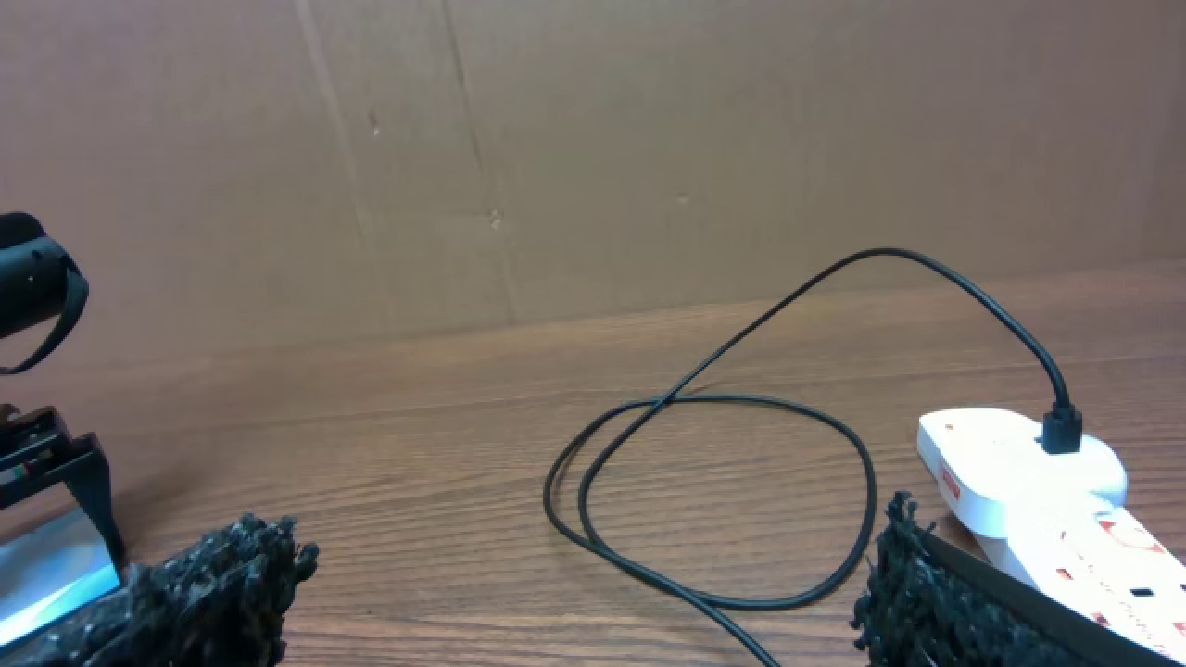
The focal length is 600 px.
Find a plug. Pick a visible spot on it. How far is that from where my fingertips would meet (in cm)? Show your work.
Where the fingertips would meet: at (586, 552), depth ~ 9.5 cm
Plug: at (1064, 417), depth ~ 26.4 cm
Ahead = object depth - fingertip depth = 26.4 - 9.5 = 16.9 cm
Right of the fingertips ~ 21.2 cm
Down from the fingertips ~ 0.4 cm
Distance = sqrt(ahead**2 + right**2 + down**2) = sqrt(16.9**2 + 21.2**2 + 0.4**2) = 27.1 cm
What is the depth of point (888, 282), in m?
0.594
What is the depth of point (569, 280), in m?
0.636
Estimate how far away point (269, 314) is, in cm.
69.7
